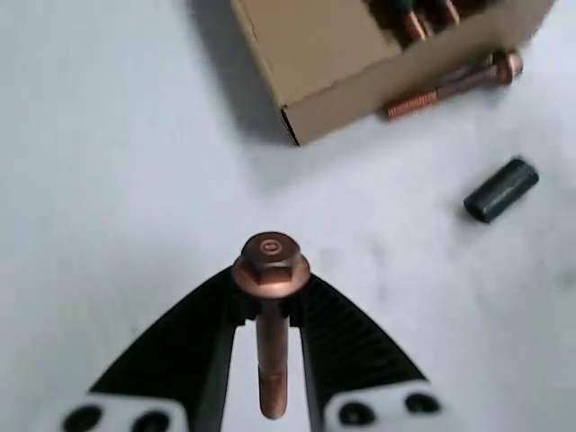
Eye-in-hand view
does pixel (6,353) sit further than 20 inches away from the lens
Reply YES or NO. -> NO
Is pixel (469,111) less than 4 inches away from where the picture was taken? Reply YES or NO. -> NO
Is pixel (58,306) less than 24 inches away from where the picture was taken? Reply YES or NO. -> YES
